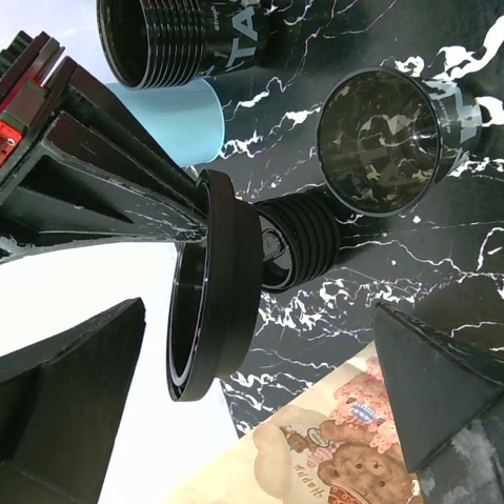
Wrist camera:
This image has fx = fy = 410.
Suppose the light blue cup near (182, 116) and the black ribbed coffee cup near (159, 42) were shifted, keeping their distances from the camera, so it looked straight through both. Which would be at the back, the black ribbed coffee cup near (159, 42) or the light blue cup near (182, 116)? the light blue cup
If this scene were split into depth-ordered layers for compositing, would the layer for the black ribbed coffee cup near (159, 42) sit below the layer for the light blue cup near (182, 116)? no
